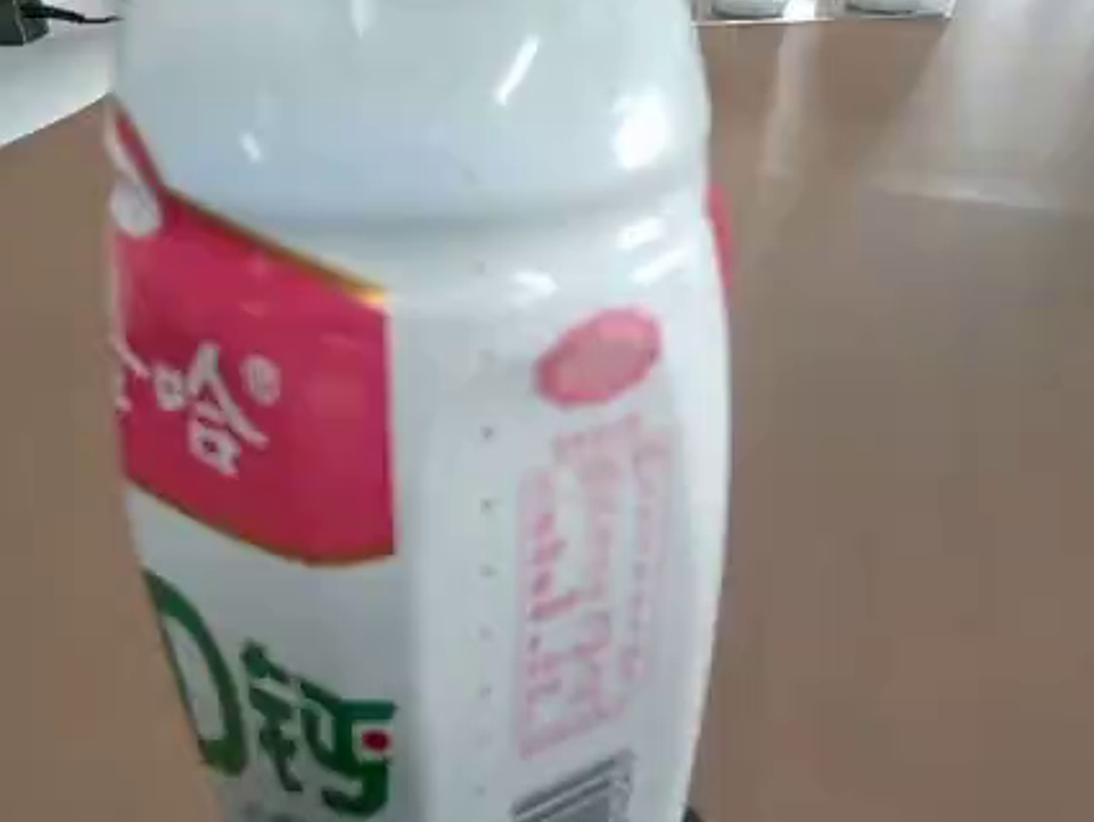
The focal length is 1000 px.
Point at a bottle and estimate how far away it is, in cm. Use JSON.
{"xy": [419, 322], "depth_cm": 6.6}
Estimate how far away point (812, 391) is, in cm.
35.2
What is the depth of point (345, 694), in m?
0.082
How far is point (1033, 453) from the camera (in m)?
0.326
